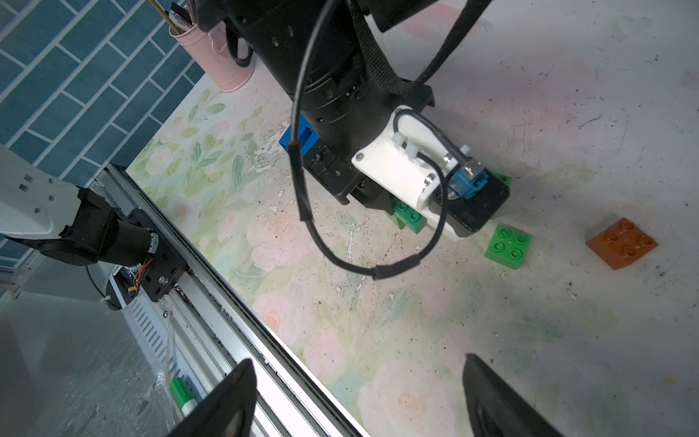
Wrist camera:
Query: Which side of the photo is the square green brick at (508, 244) not on, right or left?
Result: left
Query: Seen from the reverse side of a transparent slide of this photo, which side of the orange brick at (622, 243) is the square green brick at (508, 244) on: left or right?
Result: right
Query: Suppose someone pokes the orange brick at (622, 243) so it slides left in the picture; does it go toward the centre or away from the centre of the frame?
Result: toward the centre
